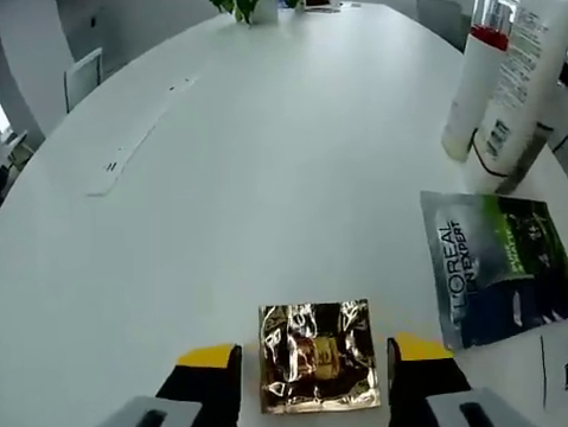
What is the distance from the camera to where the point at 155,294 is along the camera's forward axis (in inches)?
6.09

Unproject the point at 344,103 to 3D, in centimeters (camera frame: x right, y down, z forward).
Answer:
(6.7, -12.8, 26.5)

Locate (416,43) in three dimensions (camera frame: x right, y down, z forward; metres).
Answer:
(0.318, -0.437, 0.456)

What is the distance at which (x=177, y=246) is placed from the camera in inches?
6.97

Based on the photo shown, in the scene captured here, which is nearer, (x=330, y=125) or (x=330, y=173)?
(x=330, y=173)

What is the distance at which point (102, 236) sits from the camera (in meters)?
0.196

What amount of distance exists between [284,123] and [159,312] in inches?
8.21

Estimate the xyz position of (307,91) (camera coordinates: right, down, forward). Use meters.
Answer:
(0.027, -0.155, 0.292)

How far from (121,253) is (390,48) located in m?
0.578

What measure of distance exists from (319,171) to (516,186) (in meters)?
0.197

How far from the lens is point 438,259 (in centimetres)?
13.9

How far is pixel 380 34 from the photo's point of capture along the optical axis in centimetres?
49.6

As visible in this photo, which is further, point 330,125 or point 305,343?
point 330,125

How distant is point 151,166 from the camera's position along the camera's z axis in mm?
244

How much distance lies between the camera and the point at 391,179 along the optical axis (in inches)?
7.39

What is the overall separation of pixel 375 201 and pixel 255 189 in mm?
93

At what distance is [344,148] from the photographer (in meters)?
0.216

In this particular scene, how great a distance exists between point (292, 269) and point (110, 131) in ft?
1.298

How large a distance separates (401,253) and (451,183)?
0.088 m

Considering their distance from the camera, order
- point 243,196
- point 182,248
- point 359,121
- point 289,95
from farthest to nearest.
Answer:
1. point 289,95
2. point 359,121
3. point 243,196
4. point 182,248

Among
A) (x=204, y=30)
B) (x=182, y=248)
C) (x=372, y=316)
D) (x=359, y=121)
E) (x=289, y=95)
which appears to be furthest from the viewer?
(x=204, y=30)

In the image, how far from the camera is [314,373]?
0.100 metres

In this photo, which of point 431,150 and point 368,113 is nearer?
point 431,150
